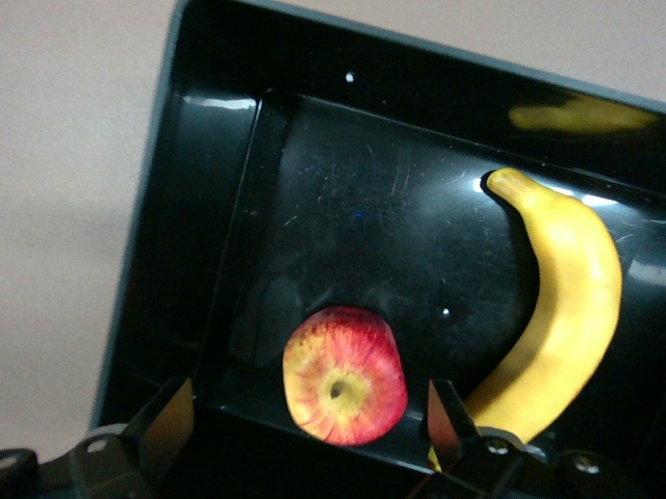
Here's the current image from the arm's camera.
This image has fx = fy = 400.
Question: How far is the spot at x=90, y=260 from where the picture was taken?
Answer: About 11.0 inches

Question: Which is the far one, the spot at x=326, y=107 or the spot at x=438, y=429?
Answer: The spot at x=326, y=107

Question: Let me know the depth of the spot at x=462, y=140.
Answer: About 9.7 inches

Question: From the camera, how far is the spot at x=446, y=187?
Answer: About 9.9 inches

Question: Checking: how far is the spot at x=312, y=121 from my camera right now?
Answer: About 10.0 inches

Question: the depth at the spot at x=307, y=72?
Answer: About 8.2 inches

